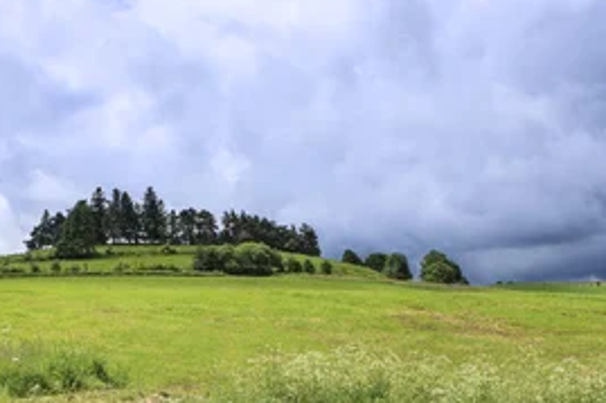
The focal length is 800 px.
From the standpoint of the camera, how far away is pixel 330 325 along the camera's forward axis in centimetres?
5449

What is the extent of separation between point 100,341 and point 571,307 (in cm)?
4313

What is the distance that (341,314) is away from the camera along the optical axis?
60.1 metres

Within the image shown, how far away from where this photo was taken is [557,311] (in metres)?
67.3

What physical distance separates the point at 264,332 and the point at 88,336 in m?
11.4

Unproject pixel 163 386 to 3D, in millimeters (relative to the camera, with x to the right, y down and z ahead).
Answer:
(-4784, 6375, 26902)

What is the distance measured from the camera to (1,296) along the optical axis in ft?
211

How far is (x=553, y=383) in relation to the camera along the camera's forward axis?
54.0ft

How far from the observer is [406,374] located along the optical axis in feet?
59.5

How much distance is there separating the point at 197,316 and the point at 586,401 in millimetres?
41178

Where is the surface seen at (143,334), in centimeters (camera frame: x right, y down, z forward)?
(-922, 769, 4529)

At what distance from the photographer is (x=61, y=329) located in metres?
45.9

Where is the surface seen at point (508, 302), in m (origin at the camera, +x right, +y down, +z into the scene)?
(17.01, 8.81, 71.05)

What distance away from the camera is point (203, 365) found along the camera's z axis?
112 ft

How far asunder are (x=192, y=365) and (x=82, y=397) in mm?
12331

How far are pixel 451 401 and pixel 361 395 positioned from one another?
1.95 metres

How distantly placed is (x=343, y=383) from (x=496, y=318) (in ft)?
156

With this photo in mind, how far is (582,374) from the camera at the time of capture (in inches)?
687
